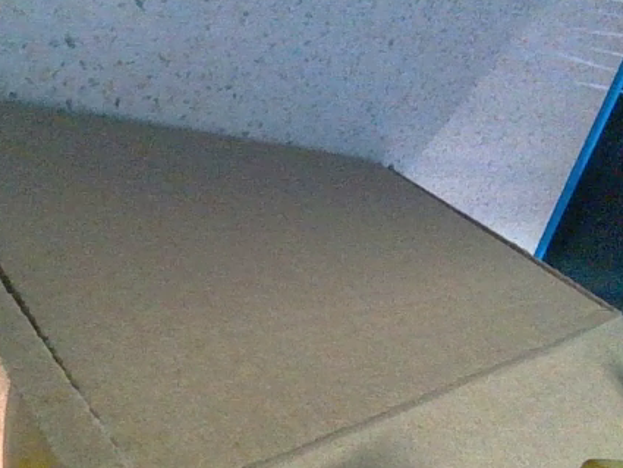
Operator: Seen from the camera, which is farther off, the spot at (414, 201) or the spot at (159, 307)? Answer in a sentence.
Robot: The spot at (414, 201) is farther.
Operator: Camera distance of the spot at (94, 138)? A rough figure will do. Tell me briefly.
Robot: Around 8 inches.
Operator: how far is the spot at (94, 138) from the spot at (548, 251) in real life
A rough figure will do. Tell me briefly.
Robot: Just about 26 inches.
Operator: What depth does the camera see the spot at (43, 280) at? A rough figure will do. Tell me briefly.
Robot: Looks like 5 inches.
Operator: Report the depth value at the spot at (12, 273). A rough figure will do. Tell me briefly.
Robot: Somewhere near 5 inches.
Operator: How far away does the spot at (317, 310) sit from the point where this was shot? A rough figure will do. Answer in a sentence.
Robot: It's about 6 inches away.
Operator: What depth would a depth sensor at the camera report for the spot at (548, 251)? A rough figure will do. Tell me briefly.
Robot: Approximately 29 inches.
